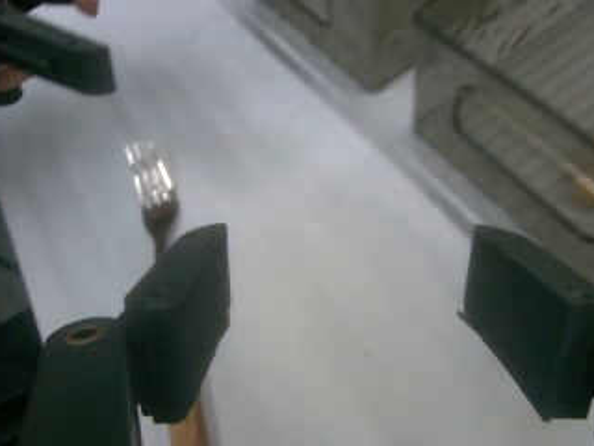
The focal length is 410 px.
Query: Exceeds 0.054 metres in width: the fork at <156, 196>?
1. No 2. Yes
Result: 1
